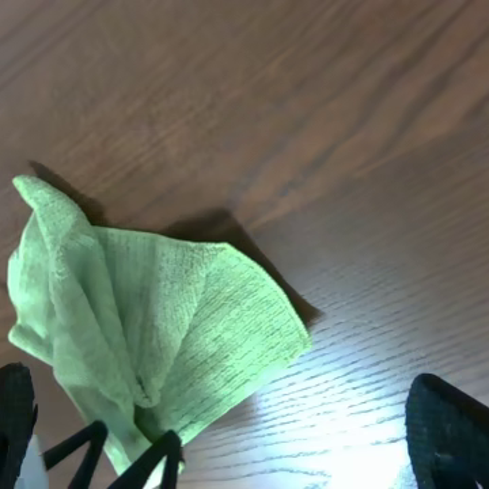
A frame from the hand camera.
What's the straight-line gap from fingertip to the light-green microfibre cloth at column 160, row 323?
8.6 inches
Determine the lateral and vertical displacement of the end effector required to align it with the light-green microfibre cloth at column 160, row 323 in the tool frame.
left 1.6 inches, down 4.3 inches
